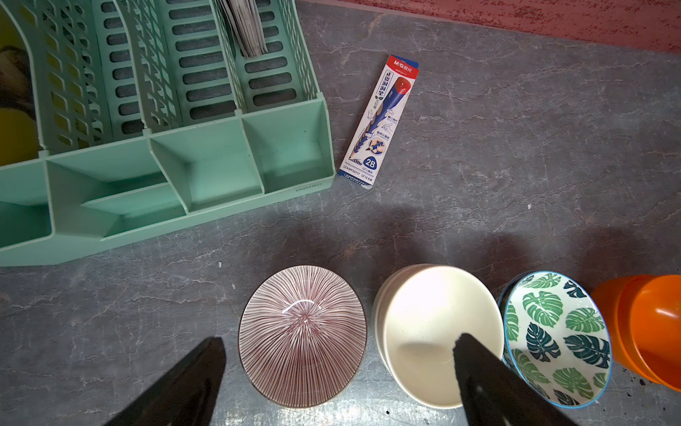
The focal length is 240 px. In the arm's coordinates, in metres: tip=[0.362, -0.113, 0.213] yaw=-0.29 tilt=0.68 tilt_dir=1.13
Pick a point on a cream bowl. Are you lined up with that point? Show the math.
Cream bowl: pixel (435, 325)
Spot straight below the gripper: (318, 295)
Error right in the picture ≈ 0.129 m
Error up in the picture ≈ -0.033 m
Picture right, in the arm's axes = (cos(yaw), sin(yaw)) = (cos(-0.29), sin(-0.29)) = (0.958, -0.286)
Picture up, in the arm's axes = (-sin(yaw), cos(yaw)) = (0.286, 0.958)
Move = error right · picture right + error up · picture up = 0.129 · (0.958, -0.286) + (-0.033) · (0.286, 0.958) = (0.114, -0.069) m
New position = tip + move = (0.362, -0.113) + (0.114, -0.069) = (0.476, -0.182) m
Length of the move = √(0.114² + (-0.069)²) = 0.133 m
Lined up (within 0.02 m)? 0.133 ≥ 0.02, so no
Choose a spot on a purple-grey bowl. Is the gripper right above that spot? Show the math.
Purple-grey bowl: pixel (302, 339)
Spot straight below the gripper: (318, 295)
Error right in the picture ≈ -0.017 m
Error up in the picture ≈ -0.043 m
Picture right, in the arm's axes = (cos(yaw), sin(yaw)) = (cos(-0.29), sin(-0.29)) = (0.958, -0.286)
Picture up, in the arm's axes = (-sin(yaw), cos(yaw)) = (0.286, 0.958)
Move = error right · picture right + error up · picture up = -0.017 · (0.958, -0.286) + (-0.043) · (0.286, 0.958) = (-0.029, -0.036) m
New position = tip + move = (0.362, -0.113) + (-0.029, -0.036) = (0.333, -0.149) m
Length of the move = √((-0.029)² + (-0.036)²) = 0.046 m
Lined up (within 0.02 m)? 0.046 ≥ 0.02, so no
